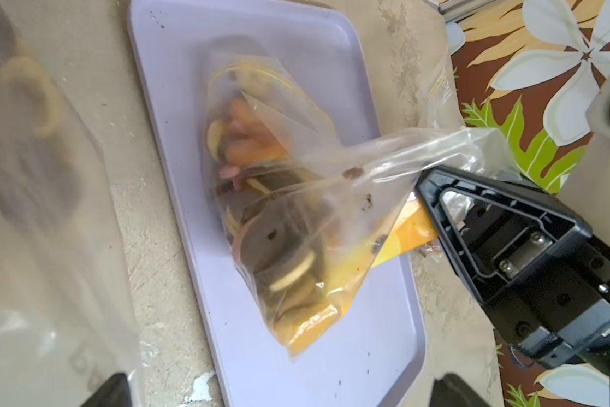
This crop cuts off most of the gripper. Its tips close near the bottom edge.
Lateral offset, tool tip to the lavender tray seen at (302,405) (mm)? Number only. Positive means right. +14
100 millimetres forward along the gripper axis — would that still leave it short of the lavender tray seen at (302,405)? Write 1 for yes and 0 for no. 1
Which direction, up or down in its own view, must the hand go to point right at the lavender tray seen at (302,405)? down
